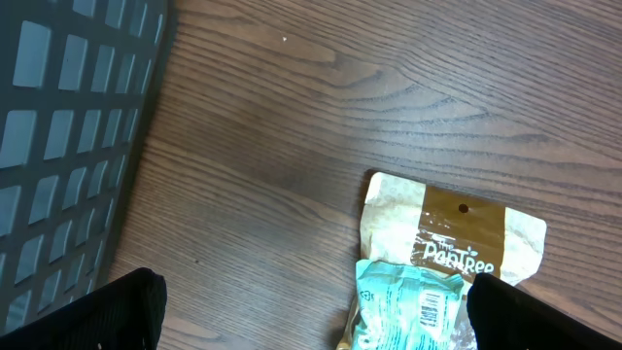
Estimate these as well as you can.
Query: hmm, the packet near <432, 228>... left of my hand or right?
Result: That's right.
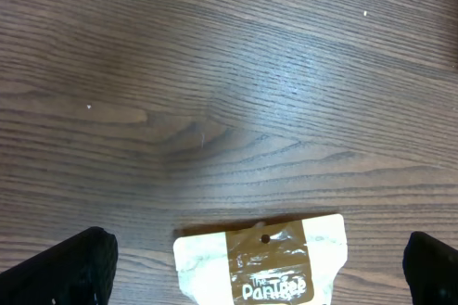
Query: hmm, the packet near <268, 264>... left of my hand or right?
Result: That's right.
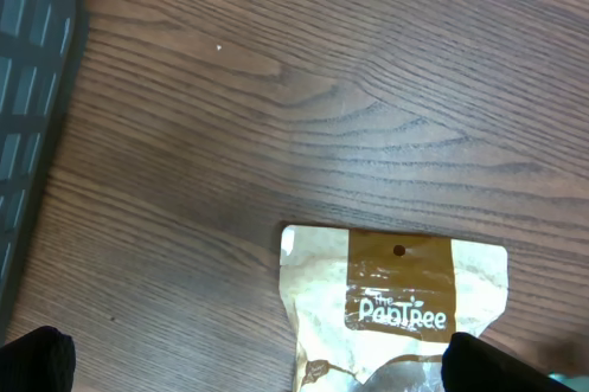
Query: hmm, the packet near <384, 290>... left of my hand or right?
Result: That's right.
